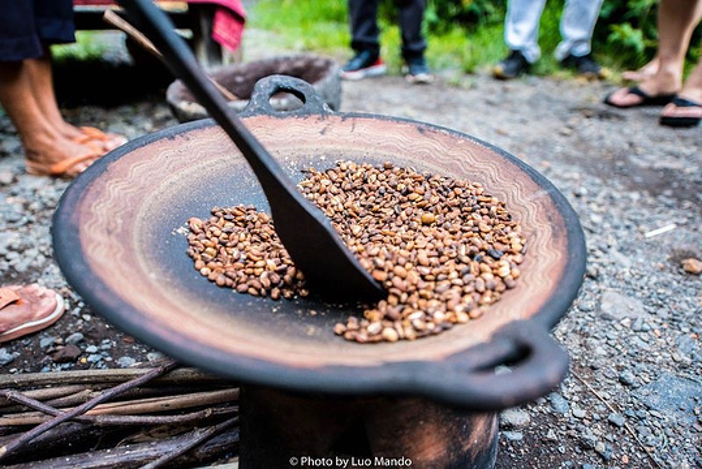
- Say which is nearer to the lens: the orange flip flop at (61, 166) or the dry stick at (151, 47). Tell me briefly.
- The dry stick is the nearer one.
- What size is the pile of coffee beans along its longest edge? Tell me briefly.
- I'd put the pile of coffee beans at 33.1 centimeters.
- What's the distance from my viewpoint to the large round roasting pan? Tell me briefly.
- The depth is 74.9 centimeters.
